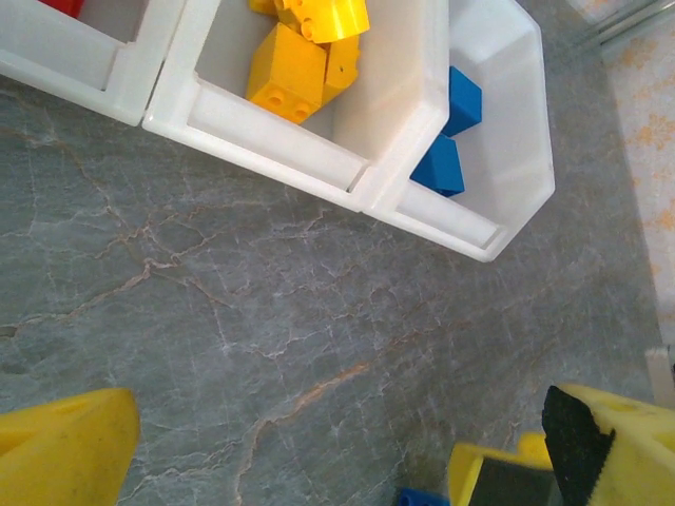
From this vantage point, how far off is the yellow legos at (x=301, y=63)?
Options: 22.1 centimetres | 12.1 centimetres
22.1 centimetres
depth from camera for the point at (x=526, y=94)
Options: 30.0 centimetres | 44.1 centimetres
30.0 centimetres
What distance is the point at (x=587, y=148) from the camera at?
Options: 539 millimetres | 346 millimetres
539 millimetres
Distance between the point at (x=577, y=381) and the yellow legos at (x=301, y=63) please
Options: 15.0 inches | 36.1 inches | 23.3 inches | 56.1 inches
15.0 inches
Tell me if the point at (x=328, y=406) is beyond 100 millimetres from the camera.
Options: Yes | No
Yes
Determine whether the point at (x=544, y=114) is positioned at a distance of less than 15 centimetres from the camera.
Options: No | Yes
No
